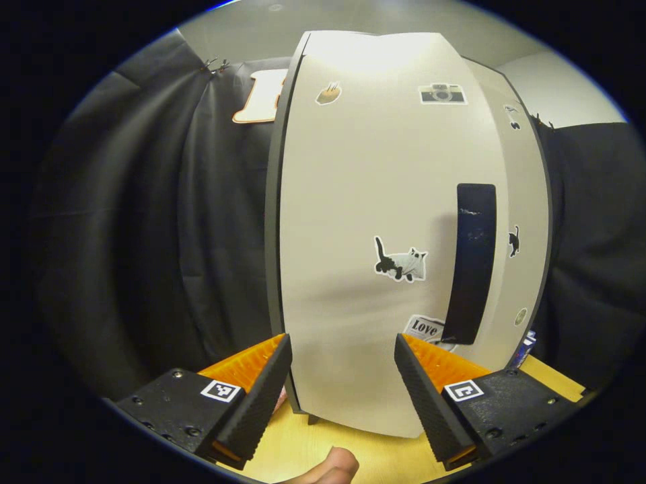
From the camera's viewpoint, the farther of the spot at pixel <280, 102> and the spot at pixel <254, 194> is the spot at pixel <254, 194>.
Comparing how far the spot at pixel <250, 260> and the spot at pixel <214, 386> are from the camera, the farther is the spot at pixel <250, 260>.
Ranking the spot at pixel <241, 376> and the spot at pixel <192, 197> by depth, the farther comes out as the spot at pixel <192, 197>.
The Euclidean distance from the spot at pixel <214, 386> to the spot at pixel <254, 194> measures 60.9 cm.
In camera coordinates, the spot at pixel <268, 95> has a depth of 53.8 cm.
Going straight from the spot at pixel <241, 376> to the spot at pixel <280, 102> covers 34.1 cm.
